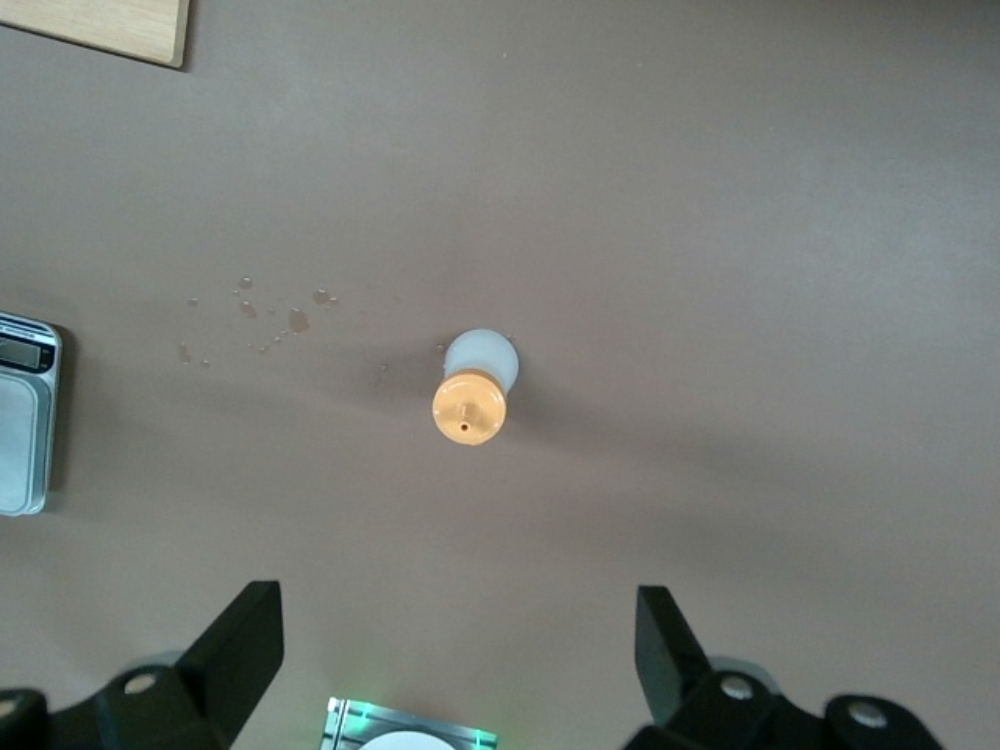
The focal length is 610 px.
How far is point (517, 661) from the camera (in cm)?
66.6
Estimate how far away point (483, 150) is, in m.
0.547
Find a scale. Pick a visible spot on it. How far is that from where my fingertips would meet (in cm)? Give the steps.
Where the fingertips would meet: at (463, 597), depth ≈ 16.4 cm
Scale: at (28, 342), depth ≈ 57.6 cm
Forward = object depth - fingertip depth = 57.6 - 16.4 = 41.2 cm
Right of the fingertips ≈ -44.6 cm
Down from the fingertips ≈ -9.3 cm
Total distance = √(forward² + right² + down²) = √(41.2² + (-44.6)² + (-9.3)²) = 61.4 cm
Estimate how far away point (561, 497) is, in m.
0.621
